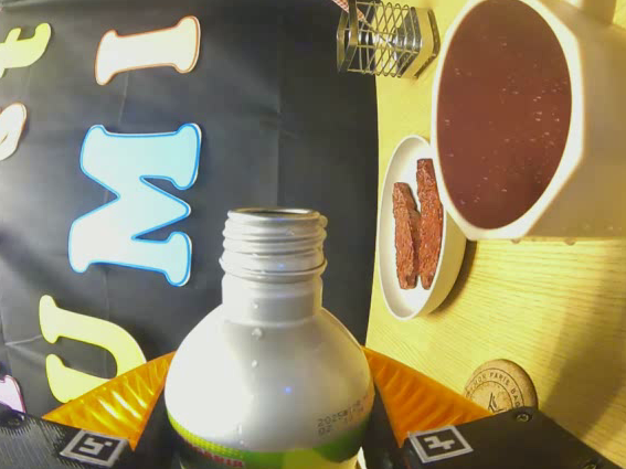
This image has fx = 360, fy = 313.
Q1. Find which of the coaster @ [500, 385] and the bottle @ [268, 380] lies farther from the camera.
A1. That's the coaster.

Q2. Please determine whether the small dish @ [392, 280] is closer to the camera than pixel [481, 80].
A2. no

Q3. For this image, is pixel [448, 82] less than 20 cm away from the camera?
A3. yes

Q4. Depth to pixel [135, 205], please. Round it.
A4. Somewhere near 62 cm.

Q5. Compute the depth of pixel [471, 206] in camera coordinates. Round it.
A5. Its depth is about 10 cm.

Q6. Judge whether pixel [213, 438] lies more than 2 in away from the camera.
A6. yes

